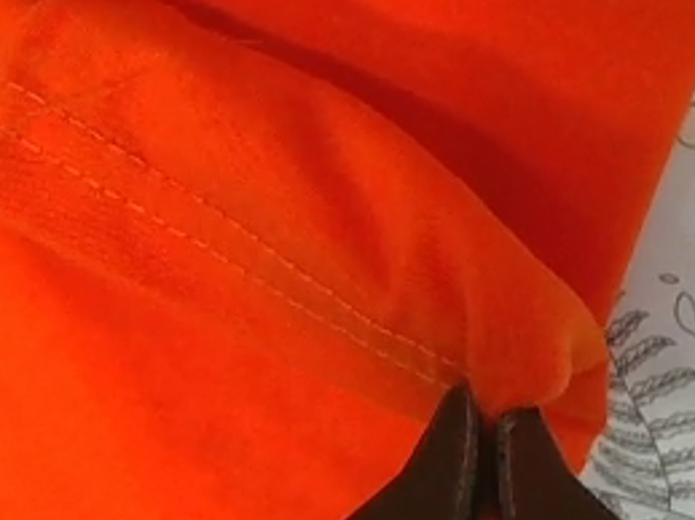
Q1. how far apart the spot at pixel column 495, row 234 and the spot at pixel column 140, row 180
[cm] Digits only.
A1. 5.5

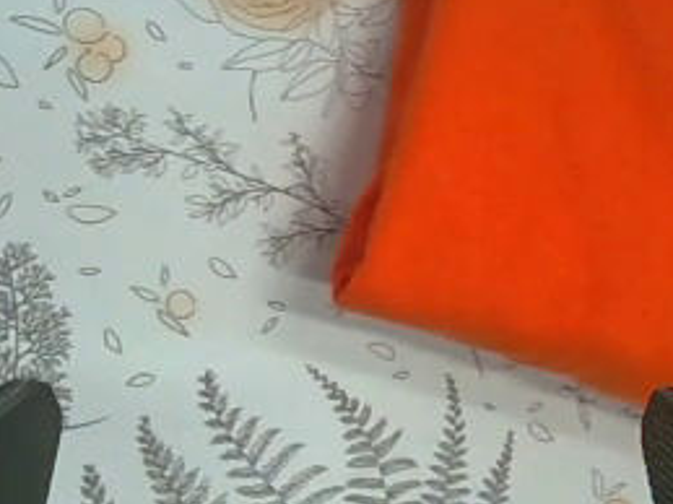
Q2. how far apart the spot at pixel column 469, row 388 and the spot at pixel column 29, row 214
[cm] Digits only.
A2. 13.1

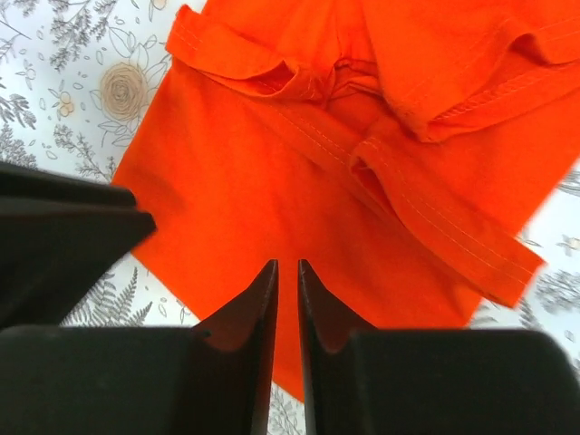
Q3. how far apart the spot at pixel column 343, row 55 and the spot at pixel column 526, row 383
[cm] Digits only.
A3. 18.2

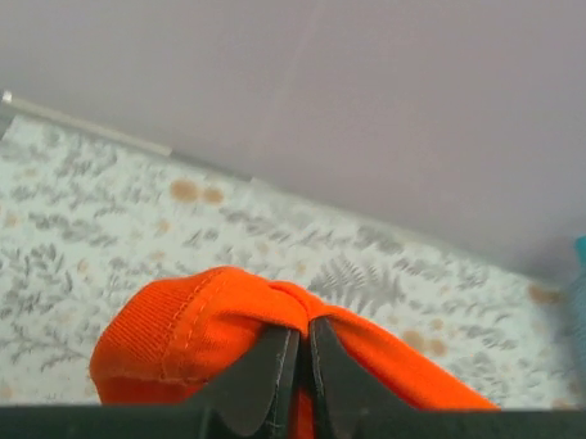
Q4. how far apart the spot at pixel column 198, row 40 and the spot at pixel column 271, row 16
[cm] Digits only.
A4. 9.6

